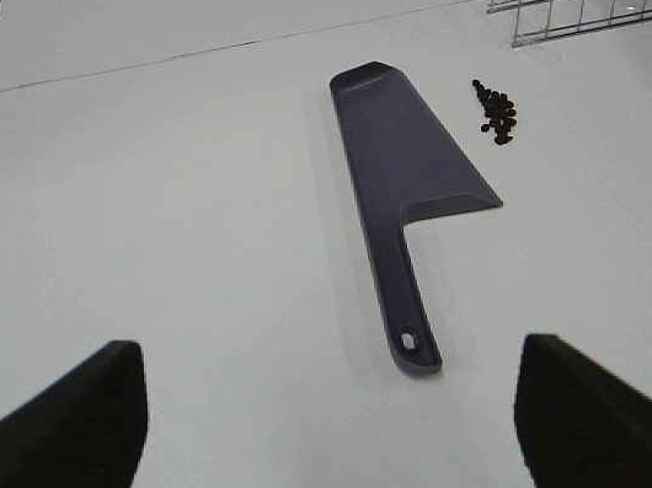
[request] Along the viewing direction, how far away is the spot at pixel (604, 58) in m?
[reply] 0.624 m.
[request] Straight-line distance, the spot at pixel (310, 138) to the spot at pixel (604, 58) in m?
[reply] 0.318 m.
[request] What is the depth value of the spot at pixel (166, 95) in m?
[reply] 0.652 m.
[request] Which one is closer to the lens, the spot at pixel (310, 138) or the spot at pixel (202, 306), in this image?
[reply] The spot at pixel (202, 306).
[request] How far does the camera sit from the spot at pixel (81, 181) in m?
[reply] 0.573 m.
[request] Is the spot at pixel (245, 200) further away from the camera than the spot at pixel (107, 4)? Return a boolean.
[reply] False
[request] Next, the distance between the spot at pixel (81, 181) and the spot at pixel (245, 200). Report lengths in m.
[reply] 0.164 m.
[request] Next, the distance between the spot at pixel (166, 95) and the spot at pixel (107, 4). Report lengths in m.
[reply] 0.240 m.
